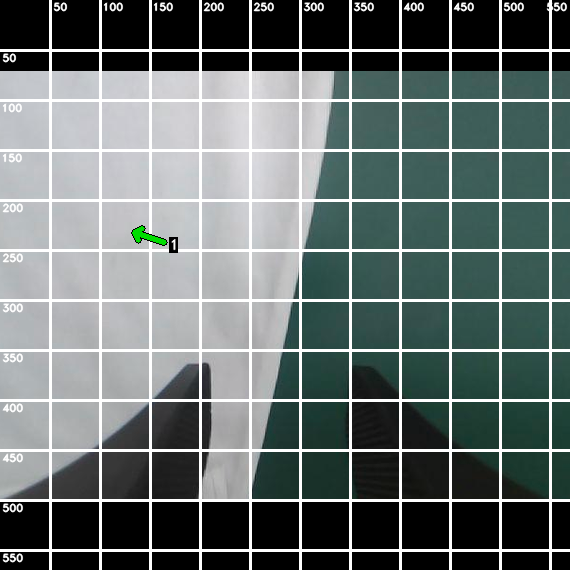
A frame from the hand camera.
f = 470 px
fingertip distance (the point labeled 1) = 13.6 cm
